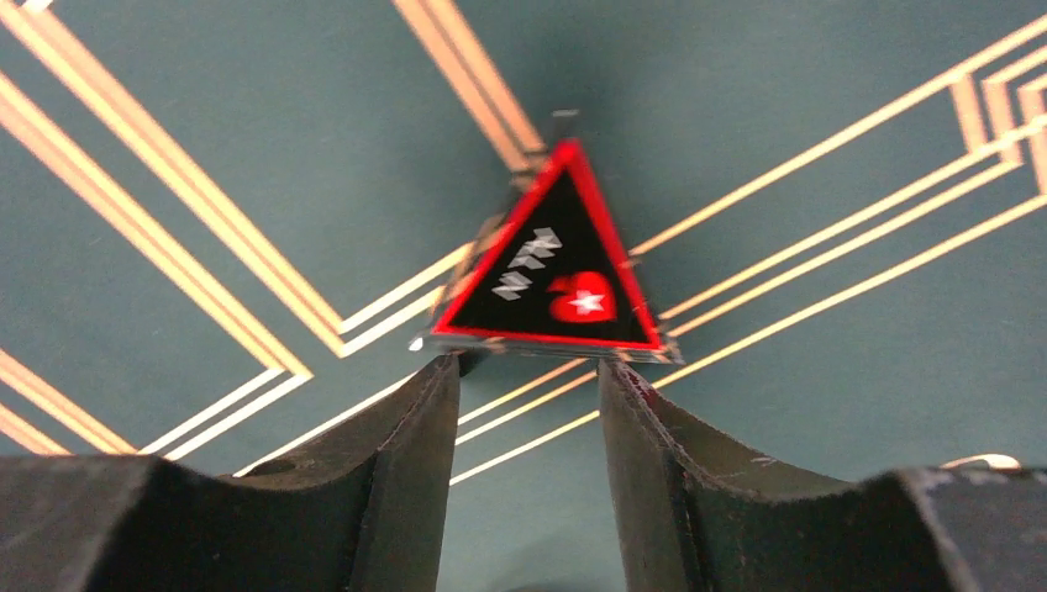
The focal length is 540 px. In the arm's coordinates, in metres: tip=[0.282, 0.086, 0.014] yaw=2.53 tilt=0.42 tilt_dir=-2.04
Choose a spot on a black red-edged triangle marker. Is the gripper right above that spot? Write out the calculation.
Black red-edged triangle marker: pixel (551, 299)
Spot straight below the gripper: (528, 385)
Offset right in the picture ~ 0.007 m
Offset up in the picture ~ 0.032 m
Picture right, in the arm's axes = (cos(yaw), sin(yaw)) = (cos(2.53), sin(2.53)) = (-0.819, 0.574)
Picture up, in the arm's axes = (-sin(yaw), cos(yaw)) = (-0.574, -0.819)
Move = offset right * picture right + offset up * picture up = 0.007 * (-0.819, 0.574) + 0.032 * (-0.574, -0.819) = (-0.024, -0.022) m
Target = tip + move = (0.282, 0.086) + (-0.024, -0.022) = (0.258, 0.064) m
Distance to move = sqrt((-0.024)**2 + (-0.022)**2) = 0.033 m
Lined up (within 0.02 m)? 0.033 >= 0.02, so no
